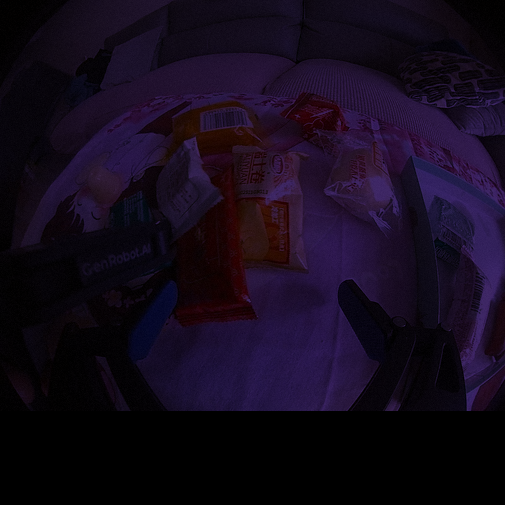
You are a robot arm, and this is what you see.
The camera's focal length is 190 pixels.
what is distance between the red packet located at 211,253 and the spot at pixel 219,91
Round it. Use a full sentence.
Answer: The direct distance between the red packet located at 211,253 and the spot at pixel 219,91 works out to 40 cm.
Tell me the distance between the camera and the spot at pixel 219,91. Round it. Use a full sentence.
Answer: The spot at pixel 219,91 has a depth from the camera of 36 cm.
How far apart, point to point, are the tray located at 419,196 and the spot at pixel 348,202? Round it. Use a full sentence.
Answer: From the tray located at 419,196 to the spot at pixel 348,202 it is 8 cm.
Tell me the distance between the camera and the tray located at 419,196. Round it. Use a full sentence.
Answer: Relative to the camera, the tray located at 419,196 sits at a depth of 12 cm.
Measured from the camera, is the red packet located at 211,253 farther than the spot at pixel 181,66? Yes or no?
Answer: No
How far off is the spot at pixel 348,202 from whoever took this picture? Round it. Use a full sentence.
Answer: The picture puts the spot at pixel 348,202 at a depth of 12 cm.
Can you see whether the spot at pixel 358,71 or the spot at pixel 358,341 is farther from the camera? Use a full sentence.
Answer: Between the spot at pixel 358,71 and the spot at pixel 358,341, the greater distance from the camera belongs to the spot at pixel 358,71.
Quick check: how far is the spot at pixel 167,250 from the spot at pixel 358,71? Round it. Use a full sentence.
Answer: The estimated distance from the spot at pixel 358,71 to the spot at pixel 167,250 is 67 cm.
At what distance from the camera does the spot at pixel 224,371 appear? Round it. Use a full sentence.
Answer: The camera sees the spot at pixel 224,371 at a depth of 10 cm.
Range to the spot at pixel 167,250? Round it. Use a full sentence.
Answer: Along the camera's viewing axis, the spot at pixel 167,250 is 9 cm out.
